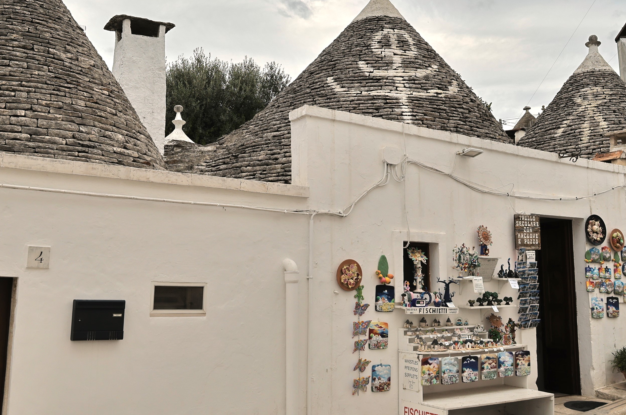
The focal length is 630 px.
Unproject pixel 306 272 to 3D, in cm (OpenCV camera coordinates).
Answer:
(-6, 60, 580)

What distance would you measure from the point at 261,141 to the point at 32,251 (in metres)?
5.56

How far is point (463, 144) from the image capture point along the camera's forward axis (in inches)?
282

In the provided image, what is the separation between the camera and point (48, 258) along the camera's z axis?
14.8 feet

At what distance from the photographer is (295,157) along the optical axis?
19.8 feet

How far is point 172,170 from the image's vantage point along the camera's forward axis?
11551 millimetres

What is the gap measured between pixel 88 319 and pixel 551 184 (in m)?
6.07

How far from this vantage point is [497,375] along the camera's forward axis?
6643 millimetres

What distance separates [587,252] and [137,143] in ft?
20.0

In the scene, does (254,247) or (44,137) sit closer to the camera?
(254,247)

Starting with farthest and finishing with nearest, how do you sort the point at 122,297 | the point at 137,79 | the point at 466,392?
1. the point at 137,79
2. the point at 466,392
3. the point at 122,297

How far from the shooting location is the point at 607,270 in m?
8.63

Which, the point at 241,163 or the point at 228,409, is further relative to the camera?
the point at 241,163

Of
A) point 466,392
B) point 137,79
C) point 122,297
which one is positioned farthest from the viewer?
point 137,79

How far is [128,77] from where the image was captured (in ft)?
46.4

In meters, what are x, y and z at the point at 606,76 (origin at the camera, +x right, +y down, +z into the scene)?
(6.96, -3.12, 14.77)

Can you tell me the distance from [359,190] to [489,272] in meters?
2.04

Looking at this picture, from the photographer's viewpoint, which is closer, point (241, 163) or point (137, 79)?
point (241, 163)

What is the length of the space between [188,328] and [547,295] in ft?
19.1

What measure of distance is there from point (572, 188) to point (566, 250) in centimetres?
88

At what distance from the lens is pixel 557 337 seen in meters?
8.83

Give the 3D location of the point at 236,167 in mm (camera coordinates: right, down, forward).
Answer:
(-1140, -595, 9296)

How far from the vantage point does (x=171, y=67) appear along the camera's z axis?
28067 millimetres
